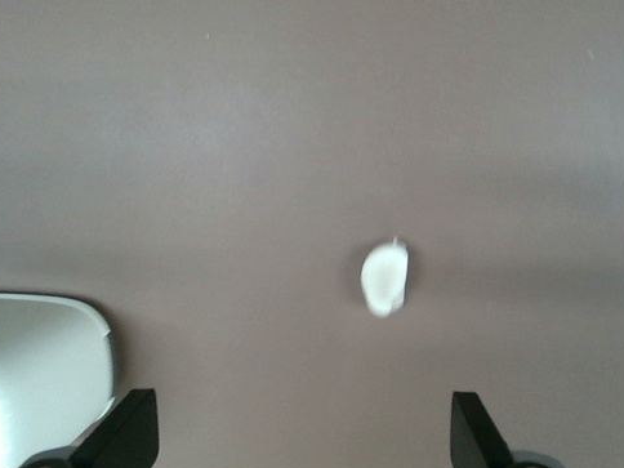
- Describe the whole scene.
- A plain, grey-brown surface fills most of the view, with a small white rounded object lying on it to the right of centre. Part of a white, round-cornered tray or dish shows at the lower left. Two dark gripper fingers reach in from the bottom edge, spread well apart.
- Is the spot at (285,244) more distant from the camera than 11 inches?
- yes
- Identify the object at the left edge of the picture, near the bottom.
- A white, round-cornered tray or dish
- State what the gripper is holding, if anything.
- Nothing; its fingers are open
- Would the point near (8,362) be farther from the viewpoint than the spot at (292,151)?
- no
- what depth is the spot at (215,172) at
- 19.1 inches
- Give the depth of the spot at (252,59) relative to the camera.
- 18.3 inches
